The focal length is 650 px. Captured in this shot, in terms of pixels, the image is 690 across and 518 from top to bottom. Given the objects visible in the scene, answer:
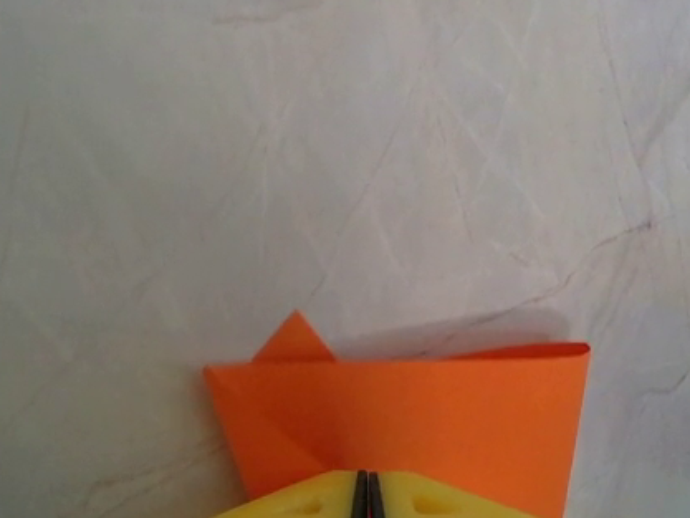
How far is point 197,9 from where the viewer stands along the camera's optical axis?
0.251 feet

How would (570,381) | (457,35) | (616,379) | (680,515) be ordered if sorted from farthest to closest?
(680,515)
(616,379)
(570,381)
(457,35)

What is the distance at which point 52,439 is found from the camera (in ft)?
0.239

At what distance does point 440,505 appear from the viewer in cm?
7.8

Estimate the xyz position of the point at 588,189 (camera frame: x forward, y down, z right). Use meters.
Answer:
(0.136, -0.015, 0.052)

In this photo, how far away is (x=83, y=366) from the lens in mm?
74

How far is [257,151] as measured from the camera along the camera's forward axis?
84 millimetres

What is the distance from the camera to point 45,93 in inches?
2.66

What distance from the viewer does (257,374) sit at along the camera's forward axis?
0.288ft

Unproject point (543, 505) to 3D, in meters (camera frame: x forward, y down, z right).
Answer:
(0.135, 0.052, 0.042)

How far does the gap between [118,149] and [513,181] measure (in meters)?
0.073

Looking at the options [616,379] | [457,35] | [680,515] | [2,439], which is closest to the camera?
[2,439]

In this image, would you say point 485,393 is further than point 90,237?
Yes

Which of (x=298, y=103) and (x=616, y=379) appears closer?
(x=298, y=103)

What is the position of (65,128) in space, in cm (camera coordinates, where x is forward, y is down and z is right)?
(6.9, -1.4, -3.0)

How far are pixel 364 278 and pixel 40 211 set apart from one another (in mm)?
47

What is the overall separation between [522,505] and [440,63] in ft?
0.290

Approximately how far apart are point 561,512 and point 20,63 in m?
0.132

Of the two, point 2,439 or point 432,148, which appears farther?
point 432,148

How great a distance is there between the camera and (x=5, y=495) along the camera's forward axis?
7.0cm

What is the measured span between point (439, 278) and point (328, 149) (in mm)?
32

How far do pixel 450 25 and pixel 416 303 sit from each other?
45mm

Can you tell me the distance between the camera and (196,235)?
8.0 cm
